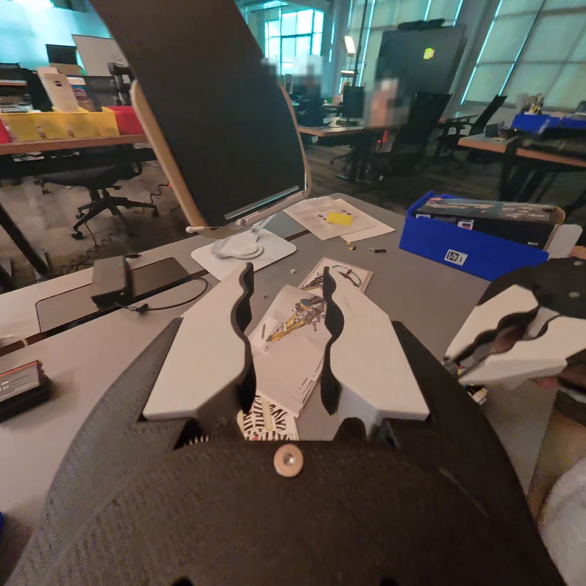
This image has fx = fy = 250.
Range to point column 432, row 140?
About 367.8 cm.

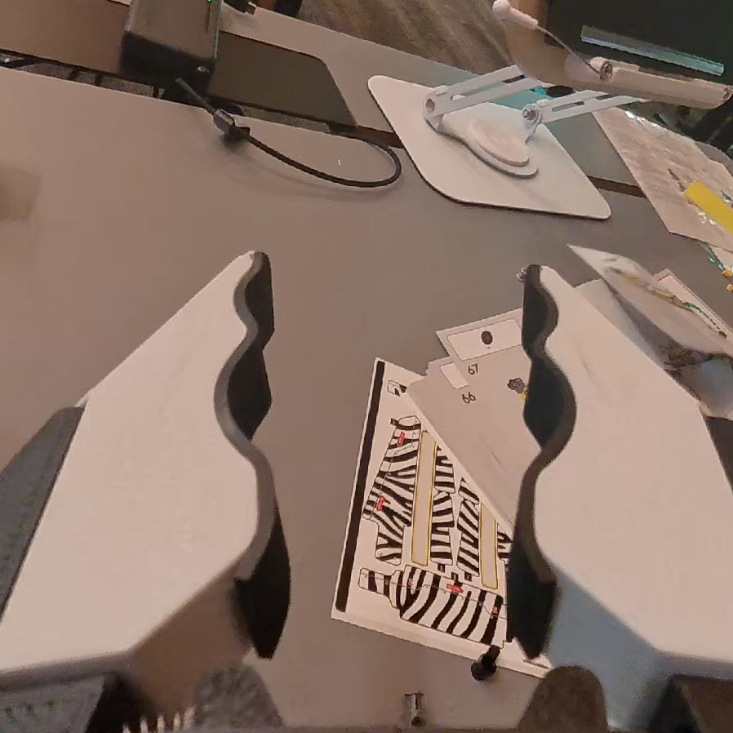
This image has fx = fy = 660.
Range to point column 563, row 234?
About 54.9 cm.

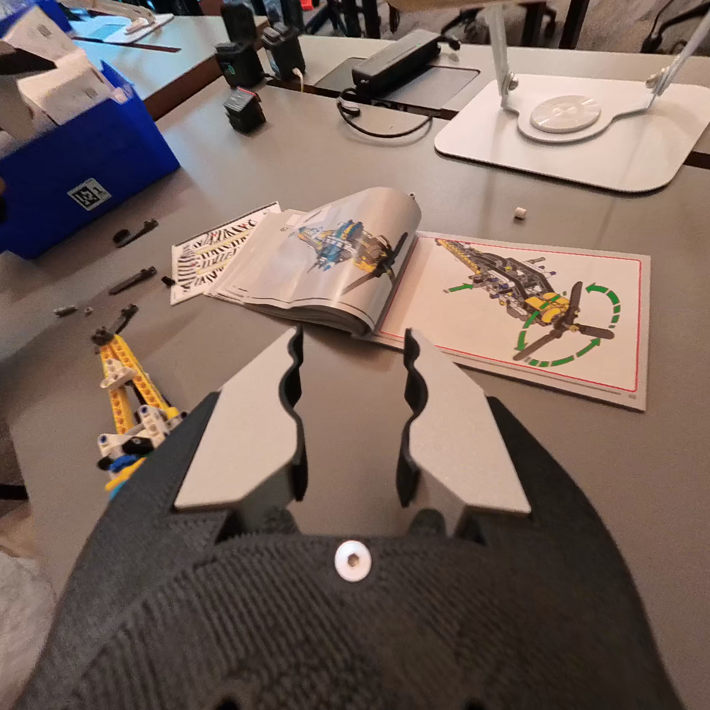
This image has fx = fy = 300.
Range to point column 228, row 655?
About 4.0 cm.

